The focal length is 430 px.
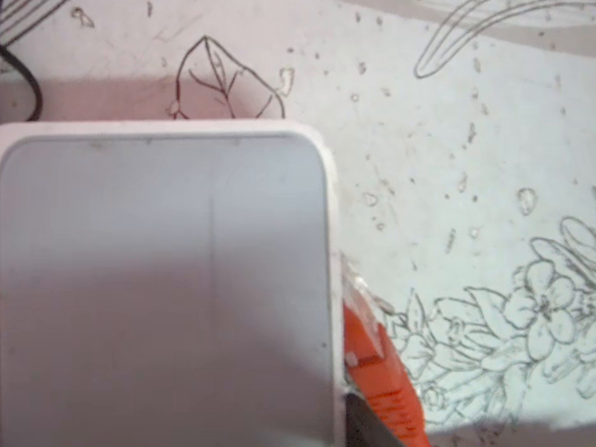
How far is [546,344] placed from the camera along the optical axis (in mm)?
140

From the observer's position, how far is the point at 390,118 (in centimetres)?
12.1

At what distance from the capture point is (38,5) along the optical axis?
0.278ft

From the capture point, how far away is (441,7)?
12.4 cm

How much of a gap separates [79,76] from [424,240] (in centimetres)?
9.6

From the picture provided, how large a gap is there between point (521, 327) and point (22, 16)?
147 mm

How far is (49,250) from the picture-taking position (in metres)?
0.07

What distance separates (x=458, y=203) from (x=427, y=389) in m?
0.04

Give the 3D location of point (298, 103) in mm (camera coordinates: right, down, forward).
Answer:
(-1, -29, 111)

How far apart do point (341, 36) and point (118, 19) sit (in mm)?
57

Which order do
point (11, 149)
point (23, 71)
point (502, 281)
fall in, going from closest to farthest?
point (11, 149)
point (23, 71)
point (502, 281)

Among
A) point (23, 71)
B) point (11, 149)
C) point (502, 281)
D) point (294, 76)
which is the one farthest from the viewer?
point (502, 281)

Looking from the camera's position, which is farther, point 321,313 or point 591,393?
point 591,393

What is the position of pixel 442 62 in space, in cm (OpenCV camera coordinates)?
(3.6, -4.0, 12.5)

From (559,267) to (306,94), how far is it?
8.1cm

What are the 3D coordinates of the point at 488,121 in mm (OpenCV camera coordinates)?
(47, -26, 131)

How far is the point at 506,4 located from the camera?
13.1cm

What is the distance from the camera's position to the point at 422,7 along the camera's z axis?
122 millimetres

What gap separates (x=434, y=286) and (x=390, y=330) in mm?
16

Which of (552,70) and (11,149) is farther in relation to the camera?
(552,70)

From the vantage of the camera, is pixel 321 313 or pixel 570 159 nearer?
pixel 321 313

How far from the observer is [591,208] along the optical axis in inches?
5.64

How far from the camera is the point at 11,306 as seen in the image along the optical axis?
0.212 ft
